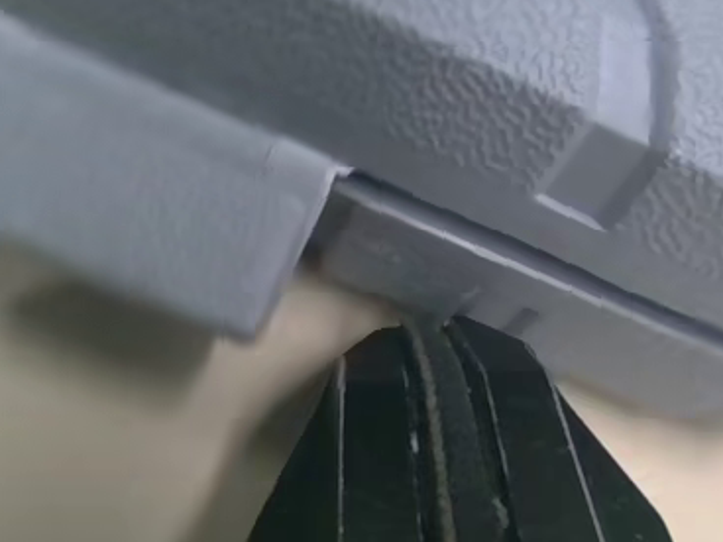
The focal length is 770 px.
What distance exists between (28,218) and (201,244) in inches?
0.61

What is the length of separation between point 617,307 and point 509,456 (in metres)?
0.032

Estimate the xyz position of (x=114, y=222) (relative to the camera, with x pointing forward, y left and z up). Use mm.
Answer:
(72, 23, 5)

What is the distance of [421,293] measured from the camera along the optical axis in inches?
3.73

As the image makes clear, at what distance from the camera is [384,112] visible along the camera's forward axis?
75 mm

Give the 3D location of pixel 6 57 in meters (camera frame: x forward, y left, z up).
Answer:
(0.072, 0.033, 0.020)

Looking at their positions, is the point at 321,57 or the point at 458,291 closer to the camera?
the point at 321,57

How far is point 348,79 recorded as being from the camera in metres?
0.073

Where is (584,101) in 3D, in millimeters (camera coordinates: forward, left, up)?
(72, -21, 16)

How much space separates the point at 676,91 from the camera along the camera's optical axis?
0.243 ft

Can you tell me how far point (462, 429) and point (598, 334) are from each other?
0.034 metres

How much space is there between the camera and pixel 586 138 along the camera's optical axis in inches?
2.90

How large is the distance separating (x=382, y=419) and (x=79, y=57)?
0.044m

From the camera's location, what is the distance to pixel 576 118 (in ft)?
0.237

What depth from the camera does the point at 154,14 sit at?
0.072 metres

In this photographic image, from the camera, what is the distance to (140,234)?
2.84 inches

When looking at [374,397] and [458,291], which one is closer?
[374,397]

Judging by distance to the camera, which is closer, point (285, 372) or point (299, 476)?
point (299, 476)

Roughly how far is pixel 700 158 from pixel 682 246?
11 millimetres

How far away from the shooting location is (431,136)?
7.7cm
